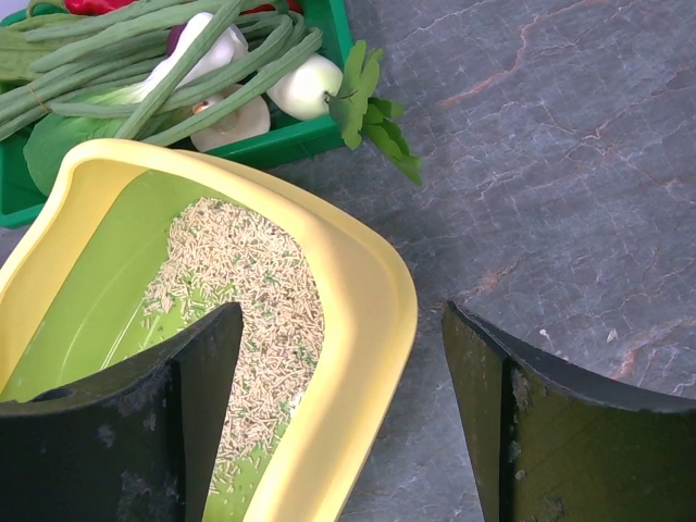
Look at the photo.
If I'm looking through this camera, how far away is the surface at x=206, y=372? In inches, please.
4.4 inches
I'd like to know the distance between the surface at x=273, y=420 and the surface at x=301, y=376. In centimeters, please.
4.4 centimeters
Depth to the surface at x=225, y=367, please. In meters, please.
0.130 meters
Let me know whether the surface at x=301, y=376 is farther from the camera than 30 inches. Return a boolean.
false
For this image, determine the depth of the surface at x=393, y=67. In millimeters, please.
409 millimeters
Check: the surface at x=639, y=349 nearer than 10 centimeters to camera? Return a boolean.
false
